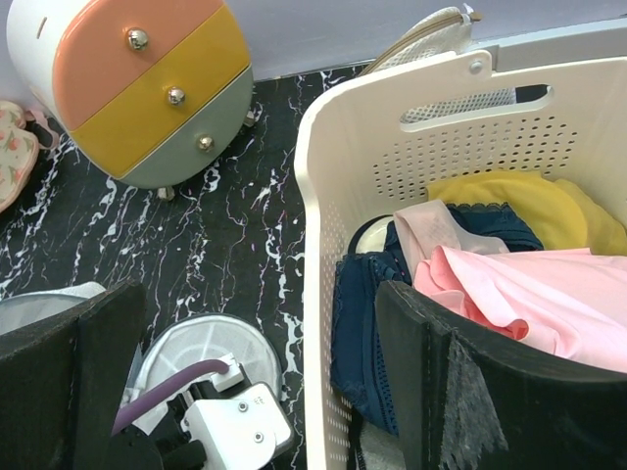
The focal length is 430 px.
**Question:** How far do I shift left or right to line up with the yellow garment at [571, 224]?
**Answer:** right: 10.0 inches

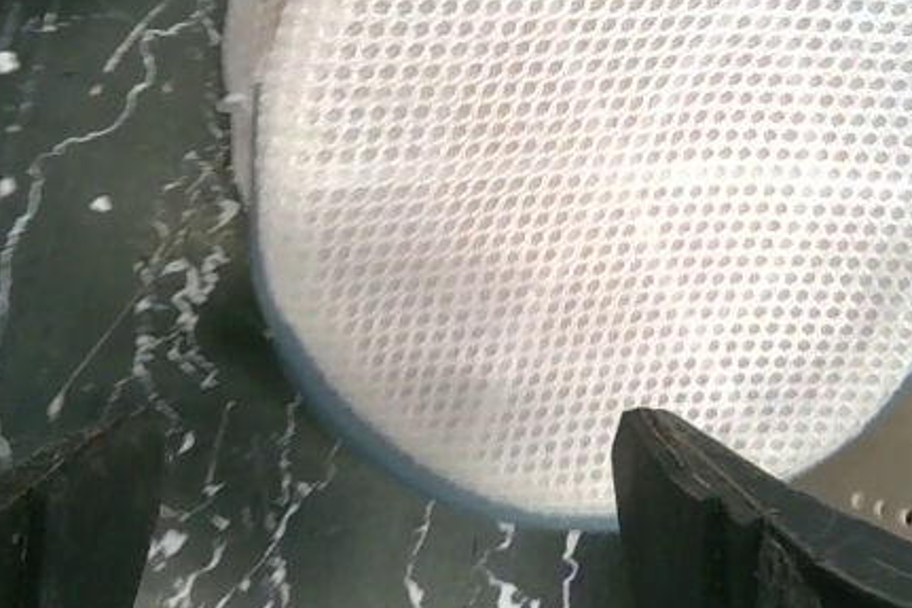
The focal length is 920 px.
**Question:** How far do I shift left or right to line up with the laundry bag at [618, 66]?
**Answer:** right: 1.8 inches

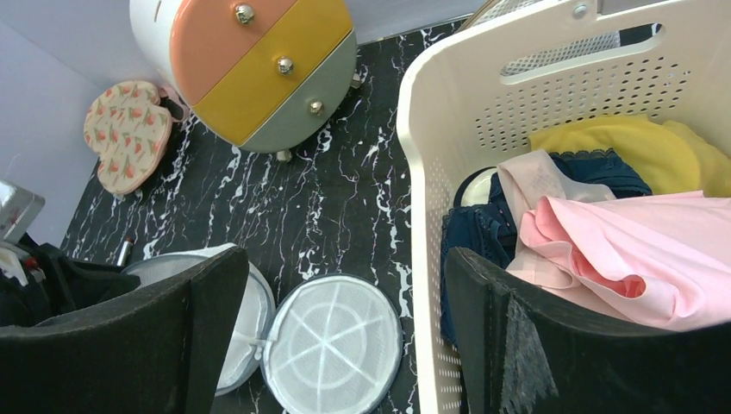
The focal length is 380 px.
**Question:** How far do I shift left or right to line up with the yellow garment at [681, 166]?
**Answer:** right: 10.7 inches

